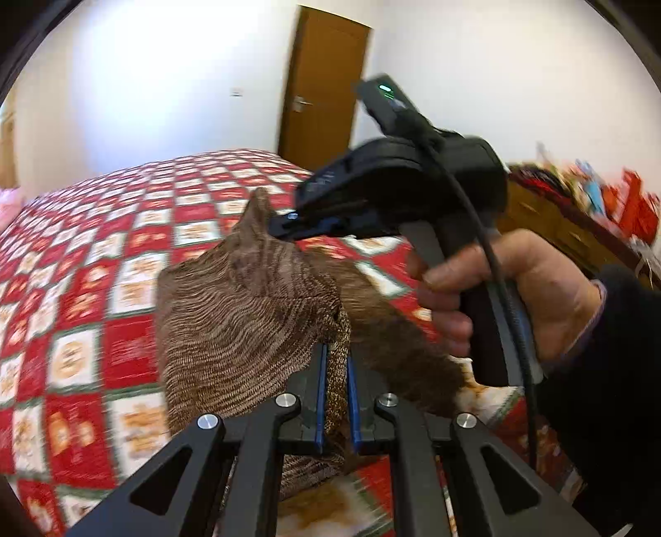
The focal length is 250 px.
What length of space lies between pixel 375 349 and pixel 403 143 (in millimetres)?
181

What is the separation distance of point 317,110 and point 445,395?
8.613 feet

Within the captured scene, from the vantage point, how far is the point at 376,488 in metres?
0.140

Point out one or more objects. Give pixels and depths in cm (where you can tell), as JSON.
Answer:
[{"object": "brown knitted garment", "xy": [243, 314]}, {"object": "brown door", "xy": [322, 91], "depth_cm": 195.9}, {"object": "cluttered wooden dresser", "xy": [578, 215]}]

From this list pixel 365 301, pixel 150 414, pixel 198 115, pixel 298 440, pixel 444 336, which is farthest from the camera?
pixel 198 115

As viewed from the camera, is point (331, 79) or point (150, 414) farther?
point (331, 79)

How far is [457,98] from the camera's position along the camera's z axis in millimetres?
1404

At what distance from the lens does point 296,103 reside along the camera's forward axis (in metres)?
1.917

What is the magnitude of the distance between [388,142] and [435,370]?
0.191 metres

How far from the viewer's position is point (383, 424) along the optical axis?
70mm

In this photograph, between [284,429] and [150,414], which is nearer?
[284,429]

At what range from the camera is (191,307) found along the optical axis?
21.9 cm

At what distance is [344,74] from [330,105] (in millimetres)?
406

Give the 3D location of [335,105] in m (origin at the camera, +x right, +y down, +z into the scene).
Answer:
(0.022, -1.827, 2.139)

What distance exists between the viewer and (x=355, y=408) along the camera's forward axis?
76mm

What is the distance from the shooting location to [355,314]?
0.875ft

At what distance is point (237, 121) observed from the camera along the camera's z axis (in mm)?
1808

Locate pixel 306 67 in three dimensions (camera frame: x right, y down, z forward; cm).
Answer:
(-24.6, -201.9, 171.6)
